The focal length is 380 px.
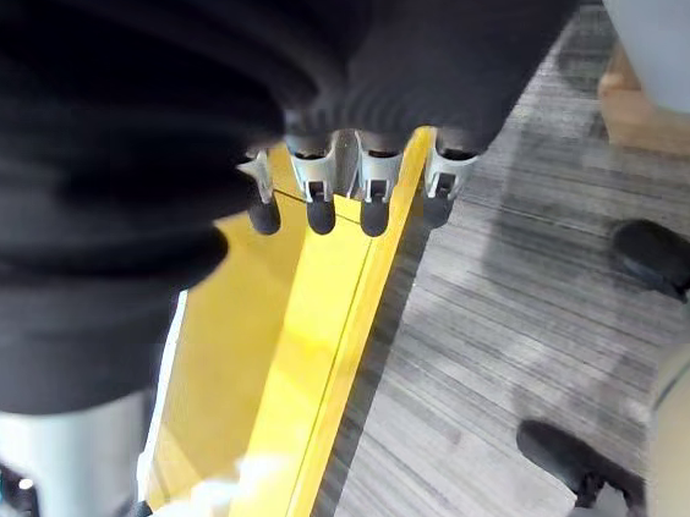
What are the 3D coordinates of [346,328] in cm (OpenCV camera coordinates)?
(0.2, 10.7, 59.2)

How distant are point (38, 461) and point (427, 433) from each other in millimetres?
689

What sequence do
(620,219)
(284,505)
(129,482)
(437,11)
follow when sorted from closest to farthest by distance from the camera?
1. (437,11)
2. (129,482)
3. (620,219)
4. (284,505)

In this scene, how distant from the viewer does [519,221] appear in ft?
1.972

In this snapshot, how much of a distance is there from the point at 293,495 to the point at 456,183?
687 mm

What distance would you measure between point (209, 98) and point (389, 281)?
683 millimetres

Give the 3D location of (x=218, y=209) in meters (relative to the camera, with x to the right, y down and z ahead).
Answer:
(-0.023, -0.009, 0.070)

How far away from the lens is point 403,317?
0.713m

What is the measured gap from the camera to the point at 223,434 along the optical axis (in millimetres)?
794

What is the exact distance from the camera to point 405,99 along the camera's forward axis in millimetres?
89

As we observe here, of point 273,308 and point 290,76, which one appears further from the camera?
point 273,308

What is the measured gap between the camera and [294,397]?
661 millimetres

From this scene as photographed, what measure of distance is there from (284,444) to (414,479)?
245mm

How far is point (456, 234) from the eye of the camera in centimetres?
65.3

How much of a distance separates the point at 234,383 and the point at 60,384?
752mm

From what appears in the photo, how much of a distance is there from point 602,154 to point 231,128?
24.21 inches

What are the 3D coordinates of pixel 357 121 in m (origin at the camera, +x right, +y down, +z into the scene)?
(0.003, -0.034, 0.096)

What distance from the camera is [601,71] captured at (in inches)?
21.39

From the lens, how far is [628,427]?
52.9 cm

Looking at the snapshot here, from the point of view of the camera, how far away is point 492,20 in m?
0.070

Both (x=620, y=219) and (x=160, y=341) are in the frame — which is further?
(x=620, y=219)

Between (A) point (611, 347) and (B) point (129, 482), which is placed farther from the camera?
(A) point (611, 347)

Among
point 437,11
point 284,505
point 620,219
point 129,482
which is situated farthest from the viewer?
point 284,505
